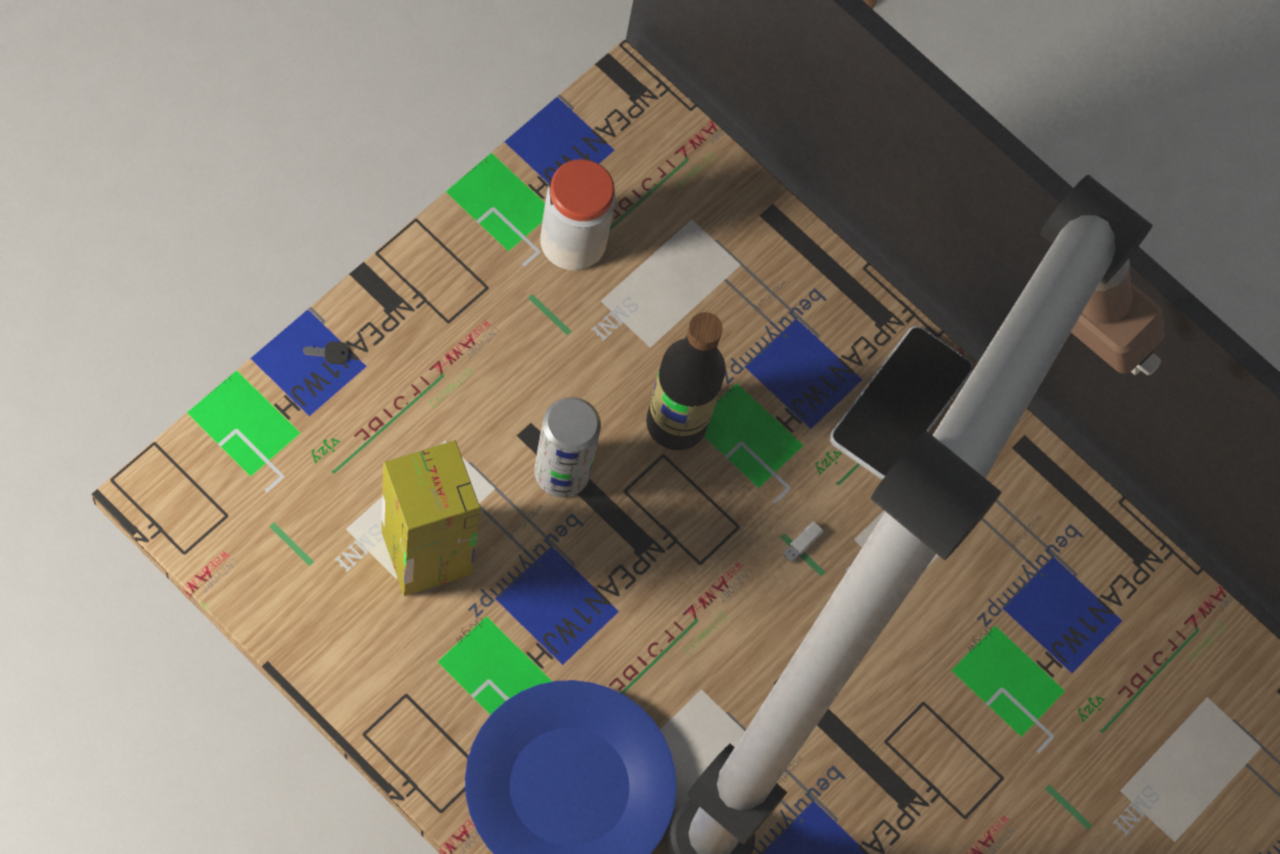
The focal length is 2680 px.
1. At what distance from the camera does the box at pixel x=429, y=517 appear?
(A) 5.9 meters
(B) 3.7 meters
(C) 2.3 meters
(D) 9.4 meters
(C)
2. Let me know the depth of the key at pixel x=330, y=352.
(A) 1.2 meters
(B) 0.3 meters
(C) 2.6 meters
(D) 0.6 meters
(C)
3. Nearer to camera: the plate at pixel x=570, y=774, or the spot at x=404, y=841?
(A) the plate at pixel x=570, y=774
(B) the spot at x=404, y=841
(A)
4. Can you measure the box at pixel x=429, y=517 to the spot at x=493, y=842 (metres)? A rough figure will do.
0.3 meters
5. For the log: distance between the spot at x=562, y=207 and the key at pixel x=330, y=352 (metres)? A rough figure will do.
0.3 meters
